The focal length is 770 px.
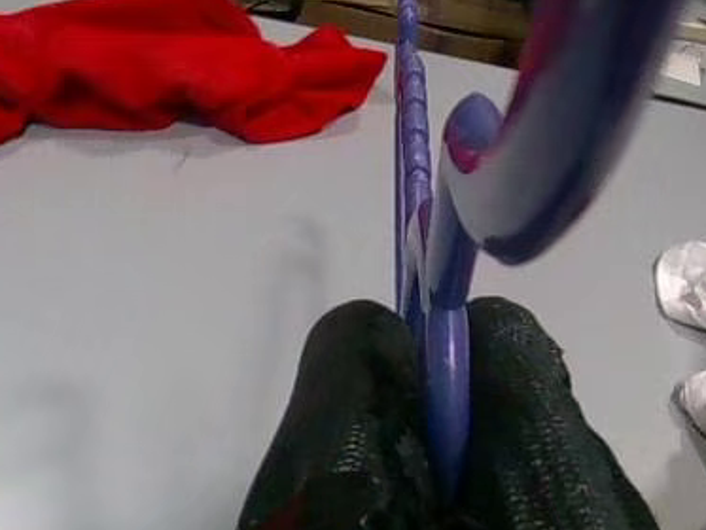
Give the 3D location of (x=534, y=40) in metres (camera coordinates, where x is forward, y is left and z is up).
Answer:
(0.050, -0.012, 0.015)

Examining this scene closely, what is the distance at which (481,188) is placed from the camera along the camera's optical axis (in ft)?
0.200

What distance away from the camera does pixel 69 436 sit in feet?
0.854

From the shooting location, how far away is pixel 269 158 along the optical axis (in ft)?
1.464

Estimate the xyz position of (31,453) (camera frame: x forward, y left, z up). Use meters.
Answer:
(0.252, 0.105, -0.062)

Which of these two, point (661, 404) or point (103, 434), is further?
point (661, 404)

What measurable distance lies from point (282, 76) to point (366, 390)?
0.439 m

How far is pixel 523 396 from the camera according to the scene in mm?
70

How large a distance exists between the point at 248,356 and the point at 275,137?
19.2 cm

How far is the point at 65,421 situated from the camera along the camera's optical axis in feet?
0.869

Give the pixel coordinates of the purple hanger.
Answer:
[413, 207]

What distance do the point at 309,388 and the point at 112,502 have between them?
19.6cm

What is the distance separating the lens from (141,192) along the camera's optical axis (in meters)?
0.391

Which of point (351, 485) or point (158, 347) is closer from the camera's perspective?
point (351, 485)

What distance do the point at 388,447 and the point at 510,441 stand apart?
0.034 feet

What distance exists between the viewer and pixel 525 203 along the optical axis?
5.7 centimetres

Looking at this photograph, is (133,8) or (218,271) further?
(133,8)

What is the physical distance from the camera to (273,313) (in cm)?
33.3
